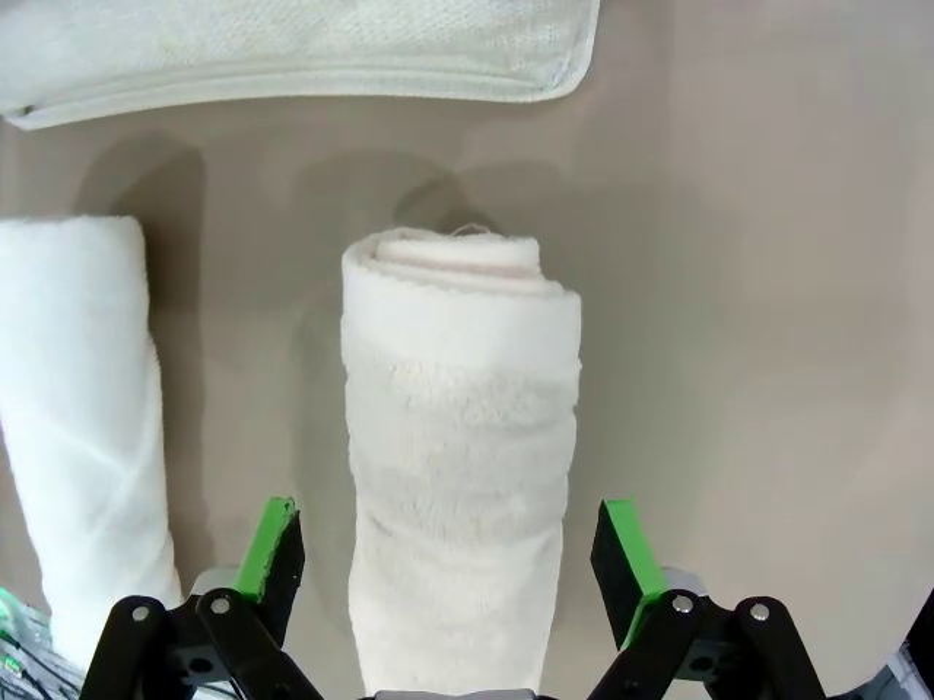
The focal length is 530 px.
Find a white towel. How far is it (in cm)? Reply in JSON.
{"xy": [461, 341], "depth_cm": 12.9}
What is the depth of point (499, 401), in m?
0.134
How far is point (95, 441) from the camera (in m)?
0.158
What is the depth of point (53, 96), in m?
0.159
